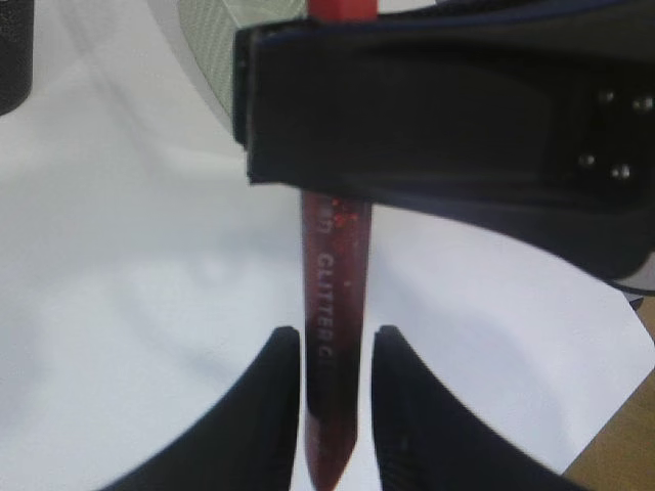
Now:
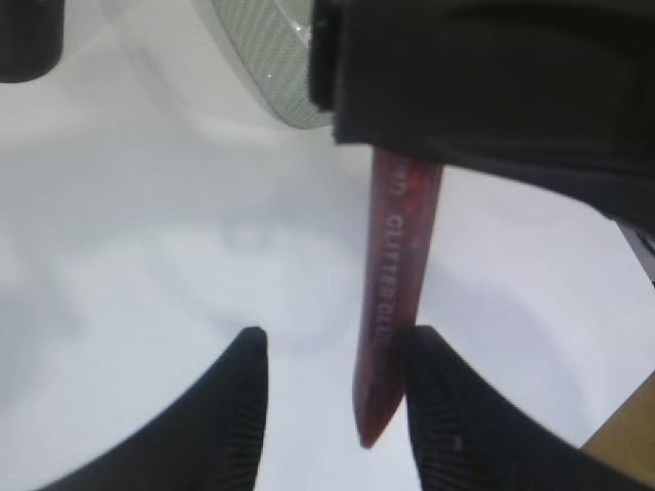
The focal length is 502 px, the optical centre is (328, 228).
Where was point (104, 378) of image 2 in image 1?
[72, 416]
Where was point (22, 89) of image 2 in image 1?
out of view
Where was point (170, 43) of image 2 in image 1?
[142, 77]
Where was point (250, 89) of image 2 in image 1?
[222, 120]
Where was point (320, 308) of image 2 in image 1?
hidden
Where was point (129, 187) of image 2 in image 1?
[99, 220]
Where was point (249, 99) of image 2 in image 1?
[221, 130]
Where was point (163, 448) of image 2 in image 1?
on the gripper
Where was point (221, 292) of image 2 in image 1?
[193, 323]
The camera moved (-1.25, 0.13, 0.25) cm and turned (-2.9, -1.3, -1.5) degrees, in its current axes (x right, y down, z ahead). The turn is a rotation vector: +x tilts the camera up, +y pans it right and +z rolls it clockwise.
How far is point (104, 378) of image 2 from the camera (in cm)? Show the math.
Same point in image 1: (72, 416)
Lens distortion: small
Corrected for the turn = (72, 416) rotated by (2.9, 1.3, 1.5) degrees = (86, 379)
Disparity in x = 86 - 104 = -18 px
Pixels from centre = 86 - 328 = -242 px
Depth = (focal length · move right - pixels from centre · move ahead) / disparity = (502 · (-1.25) - (-242) · 0.25) / (-18) = (-627.5 - (-60.5)) / (-18) = -567 / (-18) = 31.5 cm
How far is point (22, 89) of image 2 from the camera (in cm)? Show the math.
Same point in image 1: out of view, so can't triangulate
Depth ≈ 35.5 cm
